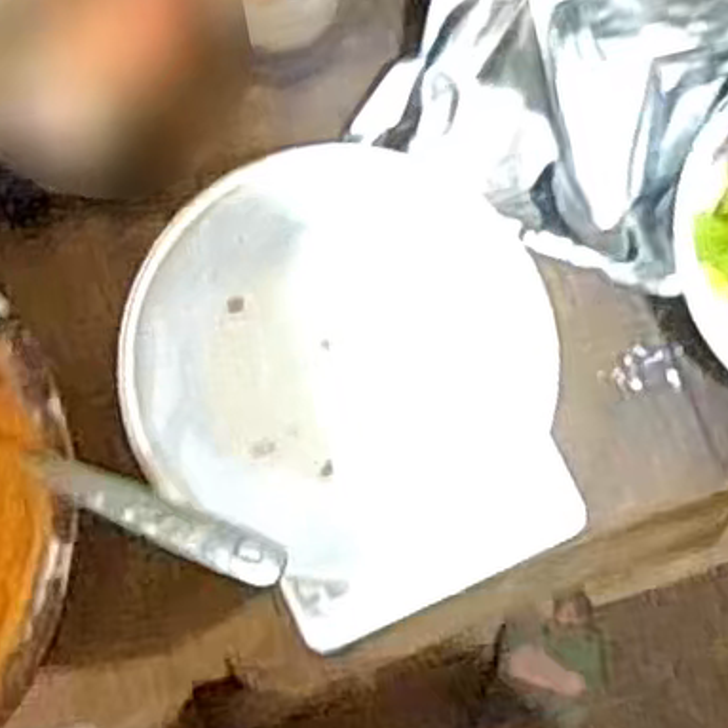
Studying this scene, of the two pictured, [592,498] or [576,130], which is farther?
[592,498]

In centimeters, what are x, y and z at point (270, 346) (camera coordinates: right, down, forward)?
(-4.1, -0.8, 52.5)

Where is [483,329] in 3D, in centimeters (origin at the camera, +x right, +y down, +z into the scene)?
(5.2, -1.6, 54.3)

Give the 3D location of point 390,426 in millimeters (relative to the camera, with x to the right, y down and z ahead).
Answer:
(11, 27, 542)

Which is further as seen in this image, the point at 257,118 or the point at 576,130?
the point at 257,118

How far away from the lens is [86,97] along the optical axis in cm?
53.5

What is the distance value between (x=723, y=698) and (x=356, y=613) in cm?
107.4

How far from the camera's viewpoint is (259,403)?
0.53m

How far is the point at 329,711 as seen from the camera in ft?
4.71

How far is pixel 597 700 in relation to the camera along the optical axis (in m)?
1.50

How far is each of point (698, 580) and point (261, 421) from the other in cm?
107.5

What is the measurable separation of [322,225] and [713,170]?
167 mm

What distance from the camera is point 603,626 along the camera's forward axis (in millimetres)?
1468

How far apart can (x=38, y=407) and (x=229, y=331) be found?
0.09m

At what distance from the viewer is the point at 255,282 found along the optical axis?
1.712 feet

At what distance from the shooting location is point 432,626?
1.43 meters

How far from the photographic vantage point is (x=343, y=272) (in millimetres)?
527

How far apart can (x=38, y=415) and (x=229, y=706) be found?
3.348ft

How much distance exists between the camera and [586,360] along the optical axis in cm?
57.6

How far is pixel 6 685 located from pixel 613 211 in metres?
0.32
